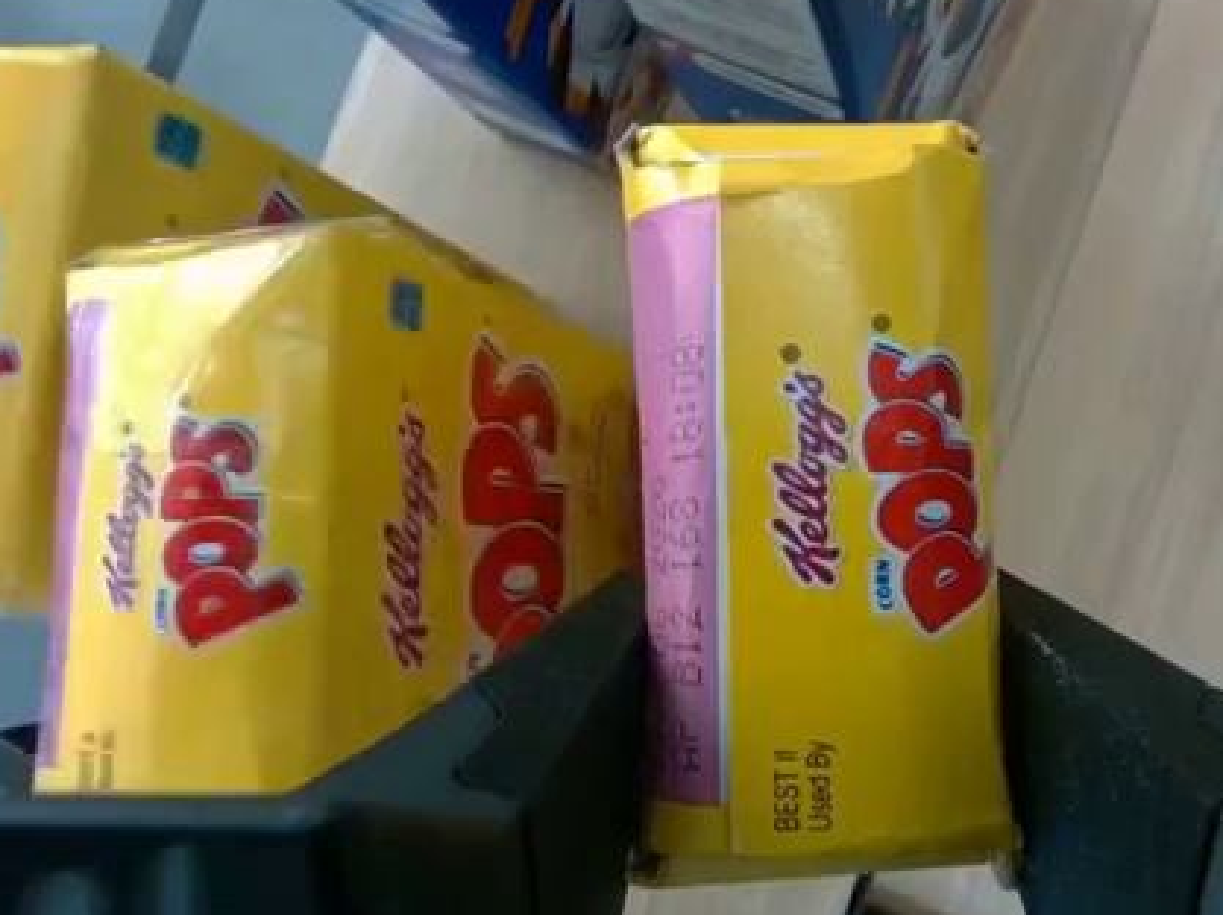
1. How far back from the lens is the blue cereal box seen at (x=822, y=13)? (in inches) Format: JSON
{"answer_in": 4.8}
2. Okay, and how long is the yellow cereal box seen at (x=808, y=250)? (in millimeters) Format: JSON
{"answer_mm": 66}
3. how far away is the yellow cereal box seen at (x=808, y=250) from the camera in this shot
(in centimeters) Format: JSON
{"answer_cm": 8.4}
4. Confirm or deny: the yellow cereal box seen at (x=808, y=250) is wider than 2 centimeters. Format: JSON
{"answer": true}
